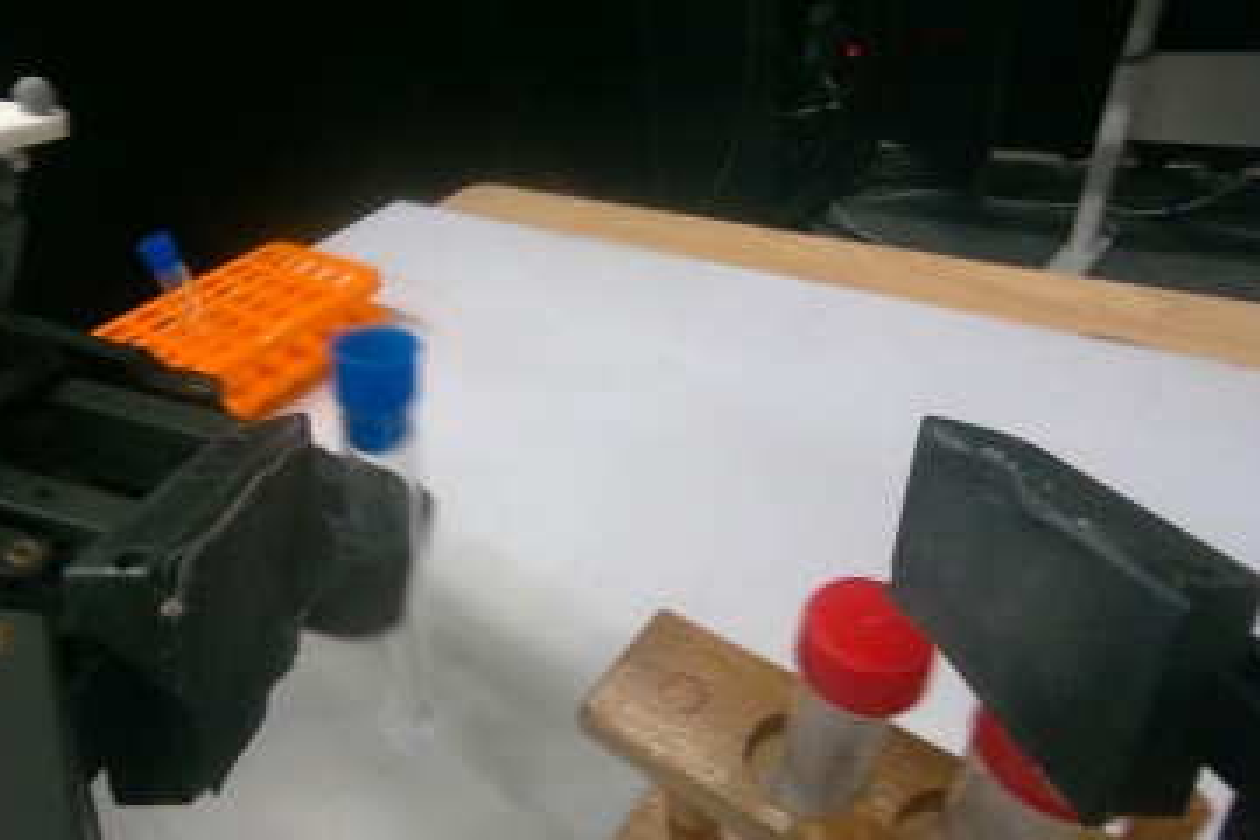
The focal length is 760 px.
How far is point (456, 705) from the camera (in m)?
0.273
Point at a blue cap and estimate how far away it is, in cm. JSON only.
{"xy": [376, 351], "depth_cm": 13.4}
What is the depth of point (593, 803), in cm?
23.7
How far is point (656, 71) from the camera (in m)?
1.499
